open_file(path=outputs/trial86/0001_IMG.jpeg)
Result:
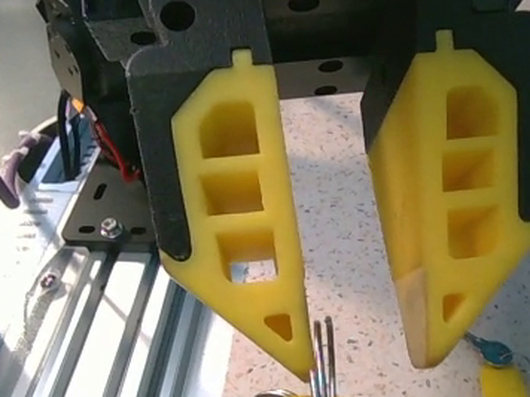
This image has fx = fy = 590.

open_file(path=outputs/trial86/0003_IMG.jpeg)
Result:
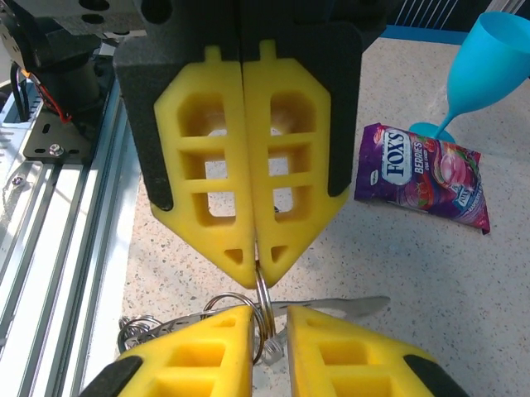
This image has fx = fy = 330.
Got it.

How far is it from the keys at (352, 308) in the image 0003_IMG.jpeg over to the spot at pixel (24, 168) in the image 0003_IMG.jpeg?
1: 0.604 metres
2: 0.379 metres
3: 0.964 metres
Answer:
2
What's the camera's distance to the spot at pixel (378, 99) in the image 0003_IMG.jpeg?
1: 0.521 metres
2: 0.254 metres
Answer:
1
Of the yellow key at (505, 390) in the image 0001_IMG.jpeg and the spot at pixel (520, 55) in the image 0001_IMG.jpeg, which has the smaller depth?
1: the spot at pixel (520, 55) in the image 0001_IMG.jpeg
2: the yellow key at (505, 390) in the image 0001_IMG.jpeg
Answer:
1
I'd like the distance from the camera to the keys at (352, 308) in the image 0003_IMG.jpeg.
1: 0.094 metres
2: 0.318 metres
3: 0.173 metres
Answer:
2
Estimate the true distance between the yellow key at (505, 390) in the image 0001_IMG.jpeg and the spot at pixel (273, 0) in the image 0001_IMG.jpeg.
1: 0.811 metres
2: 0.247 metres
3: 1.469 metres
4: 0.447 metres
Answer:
2
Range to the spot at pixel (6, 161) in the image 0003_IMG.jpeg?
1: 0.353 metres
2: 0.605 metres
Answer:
1
